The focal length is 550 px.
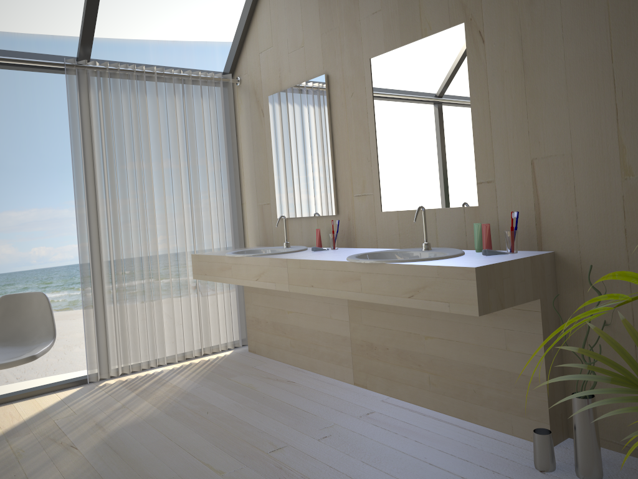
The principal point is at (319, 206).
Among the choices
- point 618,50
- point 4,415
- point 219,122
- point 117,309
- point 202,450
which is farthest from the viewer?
point 219,122

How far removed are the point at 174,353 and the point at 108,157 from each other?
1.42 metres

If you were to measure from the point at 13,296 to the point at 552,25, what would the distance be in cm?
310

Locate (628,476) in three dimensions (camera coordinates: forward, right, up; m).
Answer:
(1.95, 1.09, -0.95)

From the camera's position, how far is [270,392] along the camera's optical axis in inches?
124

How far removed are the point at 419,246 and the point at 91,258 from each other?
213 centimetres

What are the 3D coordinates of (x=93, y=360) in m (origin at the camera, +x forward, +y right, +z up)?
(3.52, -1.44, -0.99)

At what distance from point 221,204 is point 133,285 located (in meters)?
0.86

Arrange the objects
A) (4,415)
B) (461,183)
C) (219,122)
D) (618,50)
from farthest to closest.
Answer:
(219,122), (4,415), (461,183), (618,50)

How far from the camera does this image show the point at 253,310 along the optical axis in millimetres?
4026

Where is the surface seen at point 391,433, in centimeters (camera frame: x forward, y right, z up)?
(246, 32, -101)

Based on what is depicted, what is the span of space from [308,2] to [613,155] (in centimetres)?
217

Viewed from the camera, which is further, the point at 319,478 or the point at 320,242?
the point at 320,242

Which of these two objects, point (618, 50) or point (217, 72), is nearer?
point (618, 50)

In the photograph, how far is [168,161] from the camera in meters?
3.89

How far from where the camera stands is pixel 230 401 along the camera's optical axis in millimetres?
3053

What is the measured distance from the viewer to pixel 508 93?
2419 millimetres

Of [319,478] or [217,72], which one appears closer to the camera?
[319,478]

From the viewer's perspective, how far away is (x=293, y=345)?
3.64m

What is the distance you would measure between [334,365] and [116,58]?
12.2 meters

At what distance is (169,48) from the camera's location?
13.9m

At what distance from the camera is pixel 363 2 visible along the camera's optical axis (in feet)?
10.2

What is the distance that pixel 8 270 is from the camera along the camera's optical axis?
1227 centimetres
